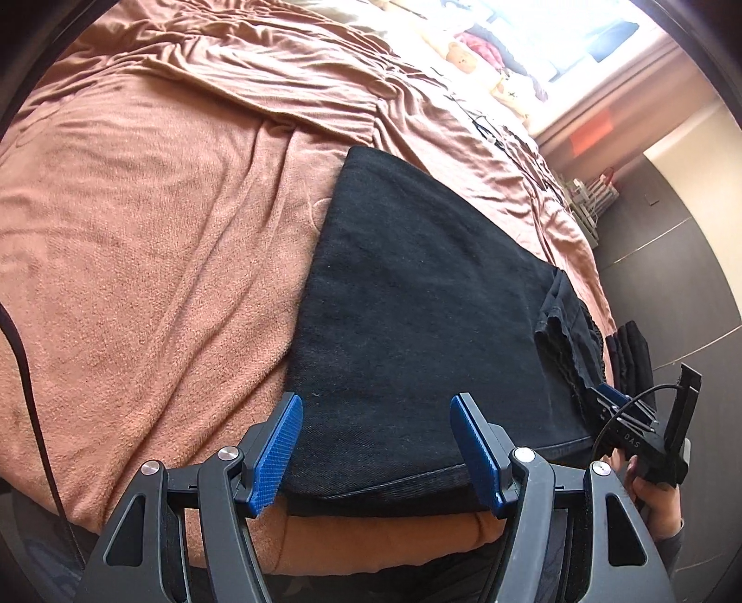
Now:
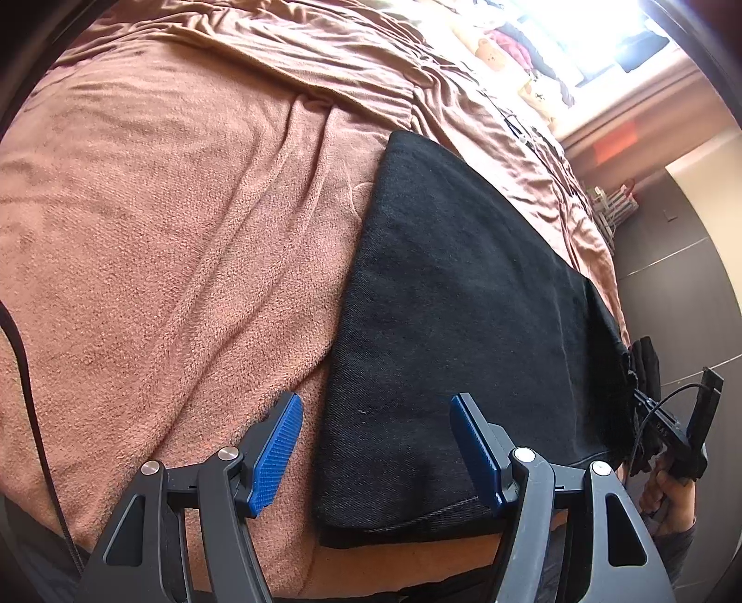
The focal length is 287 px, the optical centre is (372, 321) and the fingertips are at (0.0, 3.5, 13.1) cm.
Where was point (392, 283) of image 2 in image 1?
[344, 285]
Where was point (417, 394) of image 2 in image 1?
[367, 379]
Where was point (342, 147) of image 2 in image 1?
[301, 168]
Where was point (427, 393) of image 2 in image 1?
[378, 379]
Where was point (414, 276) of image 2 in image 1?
[365, 277]
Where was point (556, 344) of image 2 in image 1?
[521, 332]
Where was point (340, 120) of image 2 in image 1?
[301, 142]
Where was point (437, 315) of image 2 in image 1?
[388, 311]
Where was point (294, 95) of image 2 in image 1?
[259, 122]
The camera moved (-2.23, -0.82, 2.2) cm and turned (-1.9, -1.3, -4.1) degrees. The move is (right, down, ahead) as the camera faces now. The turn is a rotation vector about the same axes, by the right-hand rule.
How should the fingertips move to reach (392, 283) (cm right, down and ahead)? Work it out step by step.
In image 1: (344, 285)
Lens distortion: small
Corrected for the turn = (344, 285) rotated by (1.9, 1.3, 4.1) degrees = (353, 274)
Parallax in x = 353 - 392 = -39 px
Pixels from centre = 353 - 372 = -19 px
Depth = (focal length · move right - pixels from centre · move ahead) / parallax = (287 · (-2.23) - (-19) · 2.2) / (-39) = (-640.01 - (-41.8)) / (-39) = -598.21 / (-39) = 15.3 cm
Right of the camera = (x - centre x) · depth / focal length = (392 - 372) · 15.3 / 287 = 1.1 cm
Down from the camera = (y - centre y) · depth / focal length = (283 - 321) · 15.3 / 287 = -2.0 cm
From the fingertips = (right, down, depth) - fingertips = (1.1, -2.0, 15.3) - (0.0, 3.5, 13.1) = (1.1, -5.5, 2.2) cm
Between the fingers? no
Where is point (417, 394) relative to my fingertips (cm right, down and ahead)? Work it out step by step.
In image 1: (367, 379)
Lens distortion: small
Corrected for the turn = (367, 379) rotated by (1.9, 1.3, 4.1) degrees = (370, 369)
Parallax in x = 370 - 417 = -47 px
Pixels from centre = 370 - 372 = -2 px
Depth = (focal length · move right - pixels from centre · move ahead) / parallax = (287 · (-2.23) - (-2) · 2.2) / (-47) = (-640.01 - (-4.4)) / (-47) = -635.61 / (-47) = 13.5 cm
Right of the camera = (x - centre x) · depth / focal length = (417 - 372) · 13.5 / 287 = 2.1 cm
Down from the camera = (y - centre y) · depth / focal length = (394 - 321) · 13.5 / 287 = 3.4 cm
From the fingertips = (right, down, depth) - fingertips = (2.1, 3.4, 13.5) - (0.0, 3.5, 13.1) = (2.1, -0.1, 0.4) cm
Between the fingers? maybe
